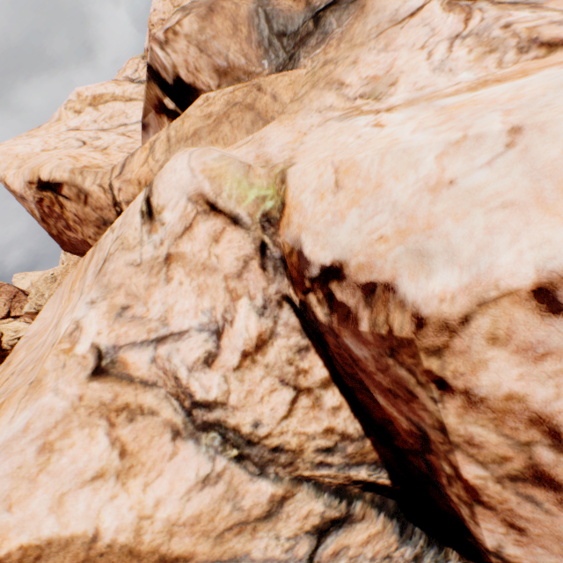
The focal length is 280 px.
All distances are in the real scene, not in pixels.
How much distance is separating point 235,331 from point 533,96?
5.47 metres

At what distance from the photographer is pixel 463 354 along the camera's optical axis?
9.20ft

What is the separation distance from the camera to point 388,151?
375 cm

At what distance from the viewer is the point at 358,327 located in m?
3.76

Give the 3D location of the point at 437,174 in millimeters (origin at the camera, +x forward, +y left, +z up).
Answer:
(3225, -1789, 1224)

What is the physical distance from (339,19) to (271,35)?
8.13ft

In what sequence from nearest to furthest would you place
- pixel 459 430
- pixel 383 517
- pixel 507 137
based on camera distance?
pixel 507 137 < pixel 459 430 < pixel 383 517

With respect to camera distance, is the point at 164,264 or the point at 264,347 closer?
the point at 264,347

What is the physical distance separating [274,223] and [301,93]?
462cm

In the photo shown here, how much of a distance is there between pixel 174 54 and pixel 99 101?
1333 cm

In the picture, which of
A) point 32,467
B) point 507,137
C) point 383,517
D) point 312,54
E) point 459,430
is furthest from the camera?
point 312,54

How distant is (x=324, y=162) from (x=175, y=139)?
6.79 m

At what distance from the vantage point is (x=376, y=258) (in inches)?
150

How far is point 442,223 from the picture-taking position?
10.3ft

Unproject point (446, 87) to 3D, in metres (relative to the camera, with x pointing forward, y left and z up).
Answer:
(4.58, -2.68, 3.16)

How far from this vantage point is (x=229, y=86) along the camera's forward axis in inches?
384

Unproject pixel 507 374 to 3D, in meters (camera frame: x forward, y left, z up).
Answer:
(2.71, -2.17, -0.89)

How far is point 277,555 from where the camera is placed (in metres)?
6.41

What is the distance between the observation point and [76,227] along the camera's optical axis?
1252 centimetres

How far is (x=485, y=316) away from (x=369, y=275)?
58.2 inches

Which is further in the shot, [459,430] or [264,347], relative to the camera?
[264,347]

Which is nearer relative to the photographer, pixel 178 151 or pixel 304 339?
pixel 304 339

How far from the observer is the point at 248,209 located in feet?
19.3
